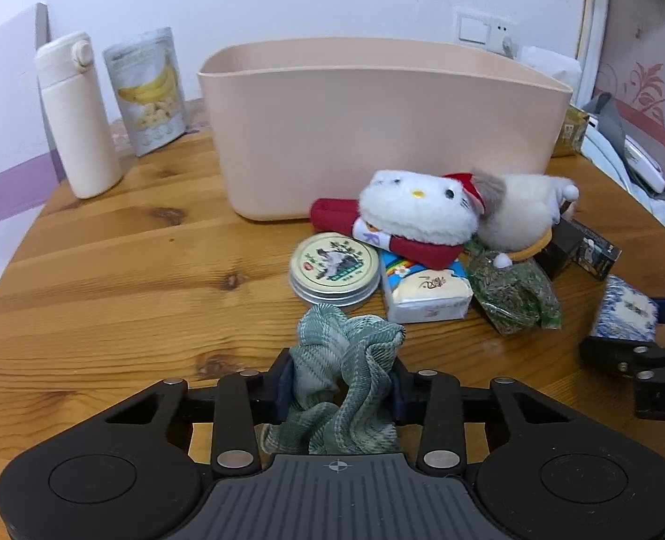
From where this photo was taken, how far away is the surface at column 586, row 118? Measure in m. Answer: 0.356 meters
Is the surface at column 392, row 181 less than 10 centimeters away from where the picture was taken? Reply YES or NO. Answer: NO
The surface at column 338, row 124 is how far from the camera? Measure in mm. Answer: 200 millimeters
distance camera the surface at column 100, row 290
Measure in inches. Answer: 8.4 inches
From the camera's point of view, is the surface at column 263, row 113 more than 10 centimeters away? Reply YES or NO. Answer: YES
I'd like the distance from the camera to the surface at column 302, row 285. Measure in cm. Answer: 19.1 centimeters
